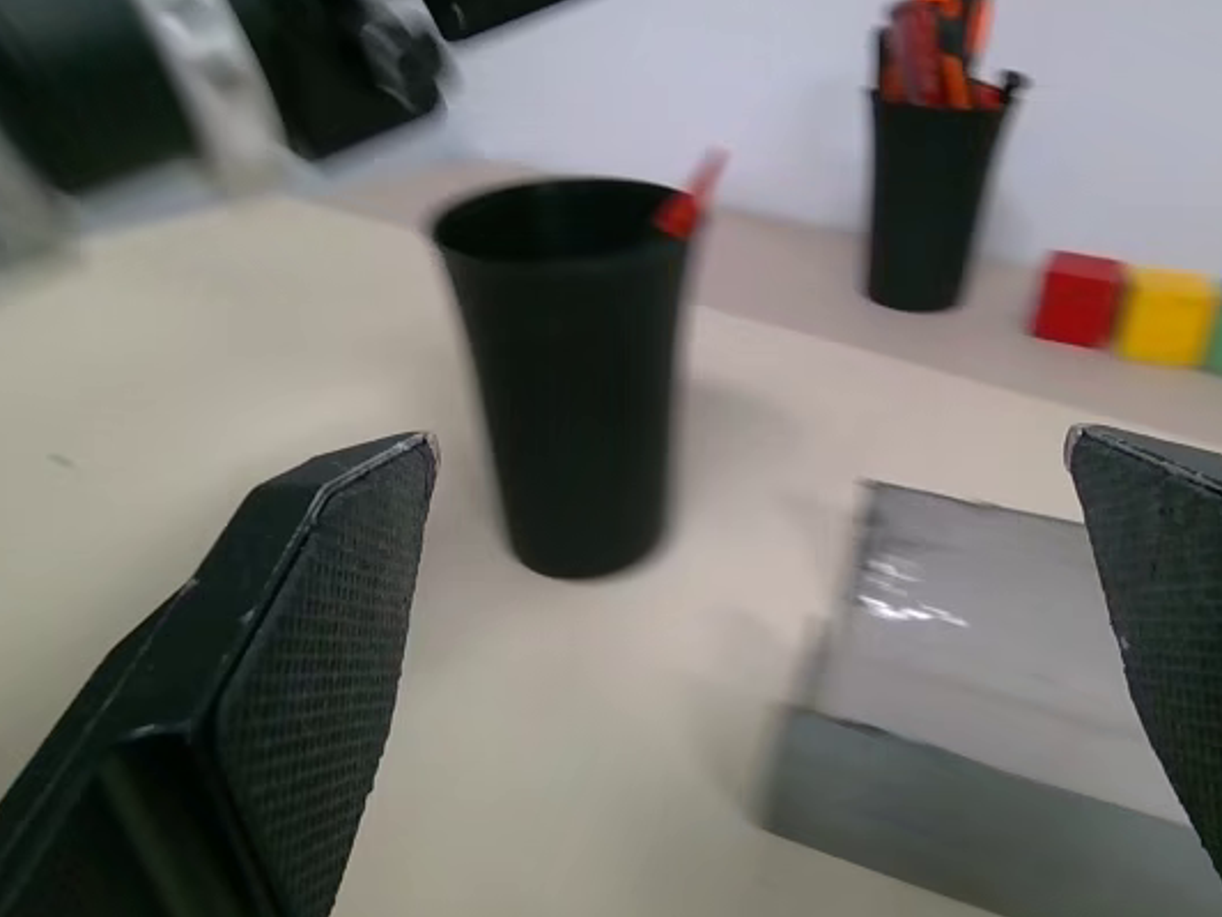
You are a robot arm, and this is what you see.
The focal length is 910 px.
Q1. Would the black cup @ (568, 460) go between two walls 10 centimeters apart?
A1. Yes

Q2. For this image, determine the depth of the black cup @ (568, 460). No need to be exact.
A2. ~27 centimeters

